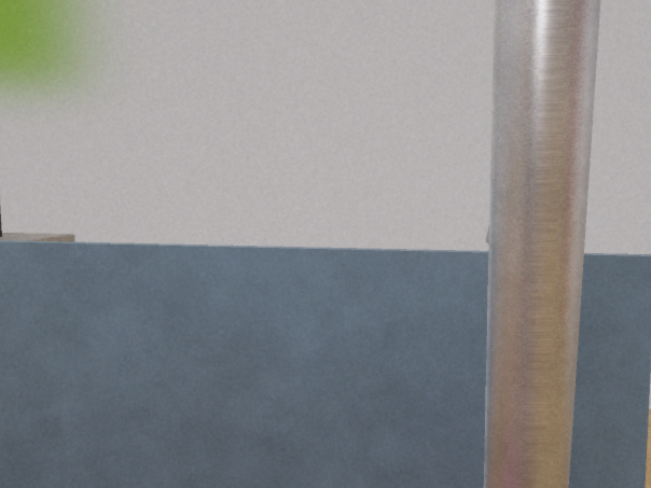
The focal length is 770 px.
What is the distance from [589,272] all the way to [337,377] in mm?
320

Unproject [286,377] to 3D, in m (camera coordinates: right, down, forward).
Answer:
(-0.049, 0.165, 0.950)

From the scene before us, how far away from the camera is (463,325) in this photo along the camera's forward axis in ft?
2.902

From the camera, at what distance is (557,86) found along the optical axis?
1.404 feet

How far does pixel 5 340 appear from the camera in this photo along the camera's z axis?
1054 millimetres

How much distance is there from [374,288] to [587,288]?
0.243 m

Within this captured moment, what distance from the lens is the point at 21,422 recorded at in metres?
1.060

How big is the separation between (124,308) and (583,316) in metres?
0.567

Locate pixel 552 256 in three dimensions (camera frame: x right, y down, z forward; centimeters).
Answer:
(13.6, 0.8, 45.8)

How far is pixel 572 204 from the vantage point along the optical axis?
0.452 metres

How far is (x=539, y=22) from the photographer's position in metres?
0.420

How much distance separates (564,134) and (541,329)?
12.1 centimetres

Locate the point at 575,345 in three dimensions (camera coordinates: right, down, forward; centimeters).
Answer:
(16.1, 6.5, 48.8)

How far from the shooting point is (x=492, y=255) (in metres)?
0.486

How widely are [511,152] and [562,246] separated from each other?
0.065m

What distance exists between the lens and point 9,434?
1.067m

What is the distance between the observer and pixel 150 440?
3.311 feet
